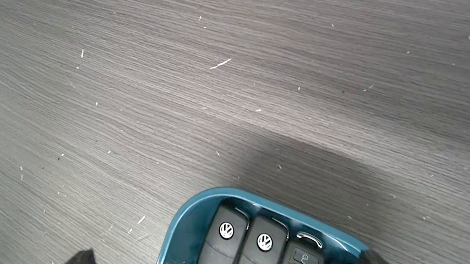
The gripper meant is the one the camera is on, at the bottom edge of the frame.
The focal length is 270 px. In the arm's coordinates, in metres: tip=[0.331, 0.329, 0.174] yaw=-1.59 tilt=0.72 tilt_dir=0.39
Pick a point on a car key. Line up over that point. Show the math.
Car key: pixel (268, 233)
Where the gripper would land: (281, 217)
Error right in the image ≈ -0.017 m
Error up in the image ≈ -0.017 m
Image right, in the arm's axes = (cos(yaw), sin(yaw)) = (cos(-1.59), sin(-1.59)) = (-0.019, -1.000)
Image up, in the arm's axes = (-sin(yaw), cos(yaw)) = (1.000, -0.019)
Move = error right * image right + error up * image up = -0.017 * (-0.019, -1.000) + (-0.017) * (1.000, -0.019) = (-0.017, 0.017) m
Target = tip + move = (0.331, 0.329) + (-0.017, 0.017) = (0.314, 0.346) m
Length of the move = sqrt((-0.017)^2 + 0.017^2) = 0.024 m
Lined up to begin with (within 0.02 m)? 0.024 >= 0.02, so no
